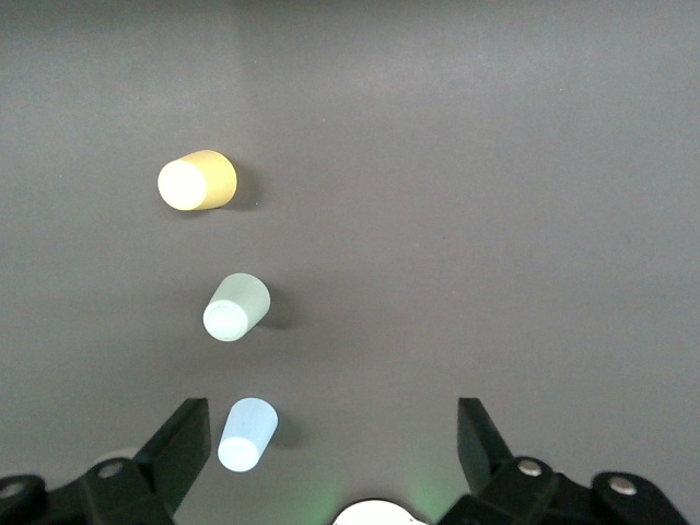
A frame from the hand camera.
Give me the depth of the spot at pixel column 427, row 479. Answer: 68.0 cm.
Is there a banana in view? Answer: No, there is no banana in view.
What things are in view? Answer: Yellow, pale green and light blue cups, black gripper fingers, a white rounded object, grey surface
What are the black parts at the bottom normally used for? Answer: They are normally used for gripping and picking up objects.
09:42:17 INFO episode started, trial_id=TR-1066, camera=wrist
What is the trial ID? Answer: The trial ID is TR-1066.
